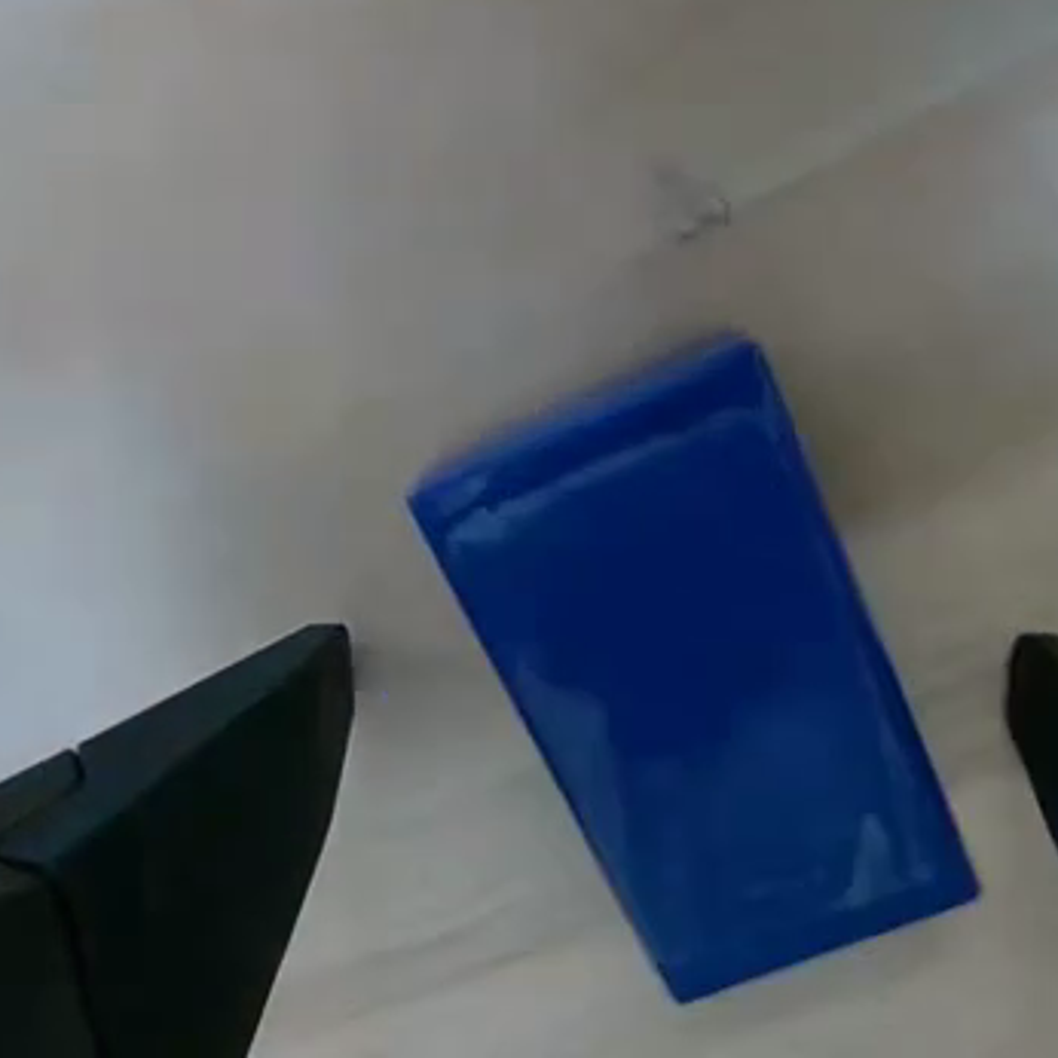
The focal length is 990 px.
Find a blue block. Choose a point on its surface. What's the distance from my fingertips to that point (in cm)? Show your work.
Where the fingertips would meet: at (682, 687), depth ≈ 11.0 cm
Blue block: at (692, 707), depth ≈ 9.0 cm
Ahead = object depth - fingertip depth = 9.0 - 11.0 = -2.0 cm
Right of the fingertips ≈ -0.1 cm
Down from the fingertips ≈ -0.1 cm
Straight-line distance = √(ahead² + right² + down²) = √((-2.0)² + (-0.1)² + (-0.1)²) = 2.0 cm
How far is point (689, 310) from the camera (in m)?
0.096
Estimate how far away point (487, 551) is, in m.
0.088
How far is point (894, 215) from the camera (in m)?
0.092
